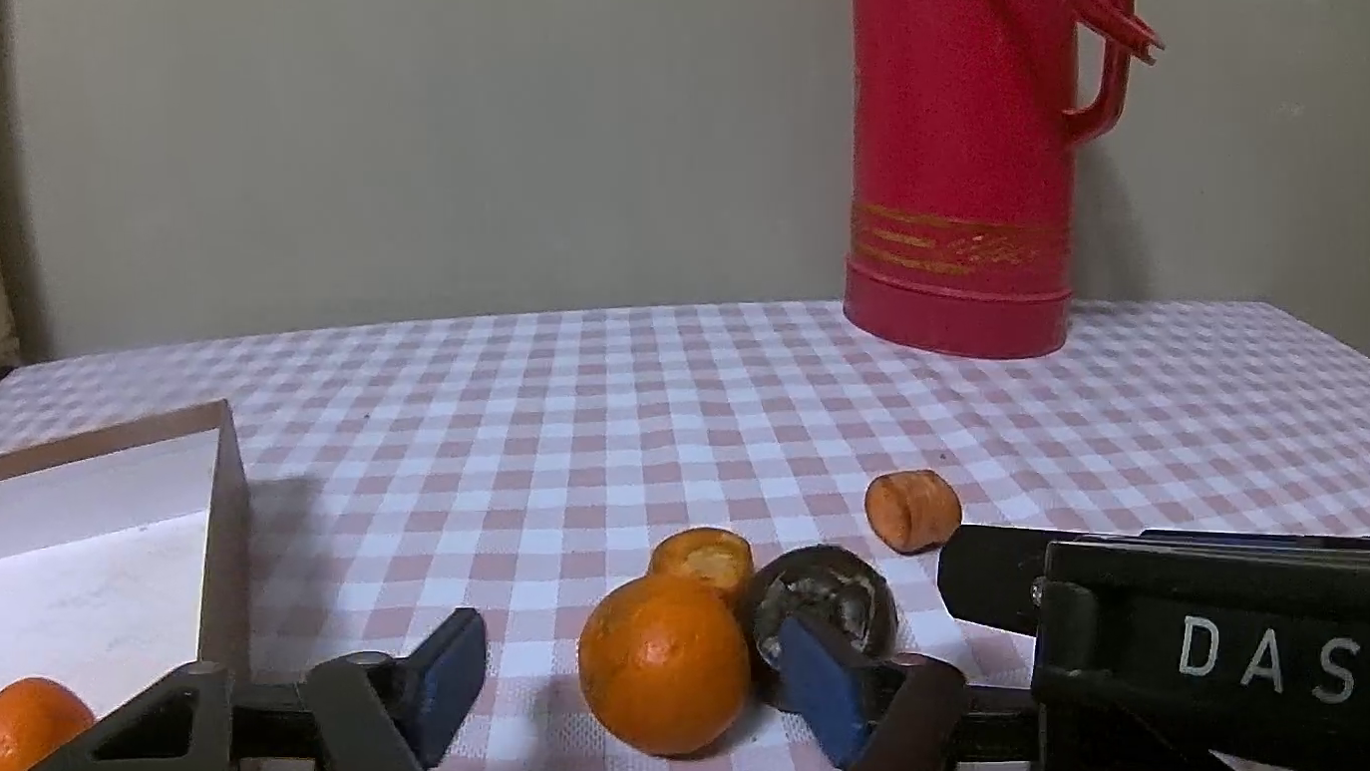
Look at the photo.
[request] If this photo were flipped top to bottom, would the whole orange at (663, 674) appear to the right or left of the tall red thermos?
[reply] left
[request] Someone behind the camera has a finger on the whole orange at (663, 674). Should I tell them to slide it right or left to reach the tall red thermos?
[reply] right
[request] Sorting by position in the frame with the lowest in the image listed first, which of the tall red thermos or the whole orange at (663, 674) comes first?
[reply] the whole orange
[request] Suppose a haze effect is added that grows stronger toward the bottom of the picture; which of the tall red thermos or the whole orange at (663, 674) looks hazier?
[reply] the whole orange
